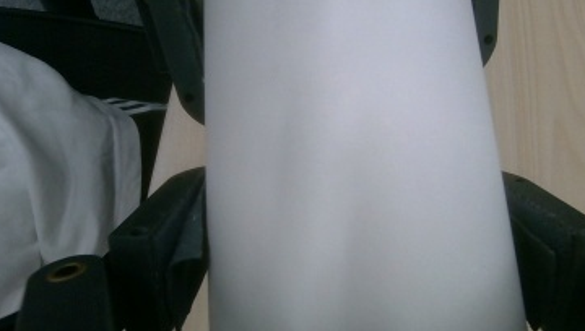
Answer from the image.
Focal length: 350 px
Input: Let me know the depth of the spot at (379,161). Tell me briefly.
Output: Roughly 60 millimeters.
Input: Let me know the depth of the spot at (251,151). Tell me briefly.
Output: Roughly 65 millimeters.
Input: Let me know the depth of the spot at (327,137). Tell me briefly.
Output: Roughly 61 millimeters.
Input: Let me know the depth of the spot at (374,140). Tell me briefly.
Output: Roughly 60 millimeters.
Input: Let me know the depth of the spot at (21,221). Tell me briefly.
Output: Roughly 244 millimeters.
Input: Let me know the depth of the spot at (496,218). Tell me briefly.
Output: Roughly 65 millimeters.
